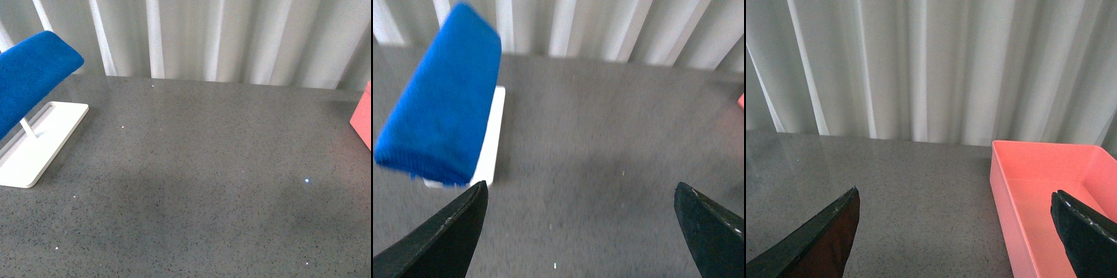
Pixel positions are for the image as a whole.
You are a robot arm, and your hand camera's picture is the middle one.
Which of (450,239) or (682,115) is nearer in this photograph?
(450,239)

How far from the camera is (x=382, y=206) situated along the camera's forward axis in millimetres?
322

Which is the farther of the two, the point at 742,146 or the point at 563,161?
the point at 742,146

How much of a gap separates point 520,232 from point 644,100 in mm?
431

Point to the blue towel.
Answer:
(443,104)

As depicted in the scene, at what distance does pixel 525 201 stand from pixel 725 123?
52.1 centimetres

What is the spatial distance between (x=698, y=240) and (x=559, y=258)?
263 millimetres

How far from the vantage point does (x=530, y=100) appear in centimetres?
50.6

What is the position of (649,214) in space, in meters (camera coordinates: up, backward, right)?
(-0.117, -0.375, 0.149)

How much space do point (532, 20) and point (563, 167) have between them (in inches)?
15.78

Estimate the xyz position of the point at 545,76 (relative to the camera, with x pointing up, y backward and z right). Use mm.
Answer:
(163, -573, -32)

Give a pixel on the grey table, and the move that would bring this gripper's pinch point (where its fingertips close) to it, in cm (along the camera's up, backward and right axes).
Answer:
[605,144], offset (1.7, -35.4, 8.3)

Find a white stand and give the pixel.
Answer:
[491,139]

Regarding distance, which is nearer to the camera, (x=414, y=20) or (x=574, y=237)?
(x=574, y=237)

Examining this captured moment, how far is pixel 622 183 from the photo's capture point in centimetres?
40.4

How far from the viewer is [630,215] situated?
1.207ft

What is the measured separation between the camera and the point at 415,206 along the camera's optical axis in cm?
32.7

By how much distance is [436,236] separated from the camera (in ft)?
0.218

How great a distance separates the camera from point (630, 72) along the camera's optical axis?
64.9 cm

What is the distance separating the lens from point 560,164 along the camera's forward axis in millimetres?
408
